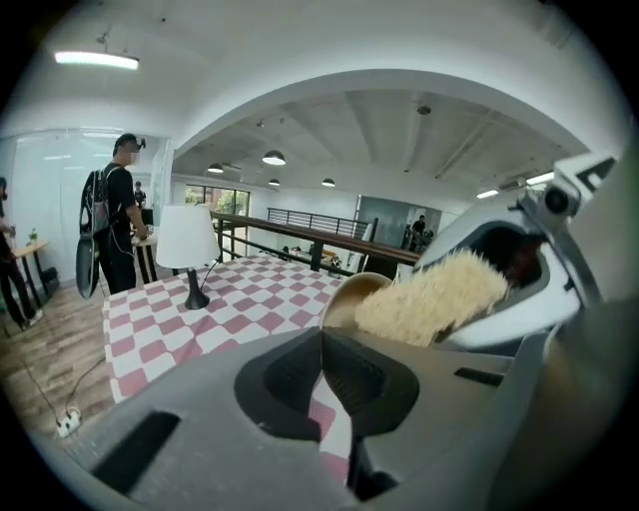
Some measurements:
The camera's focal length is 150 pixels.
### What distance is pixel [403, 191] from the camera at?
~499.0 cm.

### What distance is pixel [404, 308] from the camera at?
~7.3 cm.

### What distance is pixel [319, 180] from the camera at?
~600.4 cm.

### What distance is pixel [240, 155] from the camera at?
~453.5 cm.

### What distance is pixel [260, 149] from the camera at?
~443.6 cm.

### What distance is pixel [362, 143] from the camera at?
~389.0 cm.

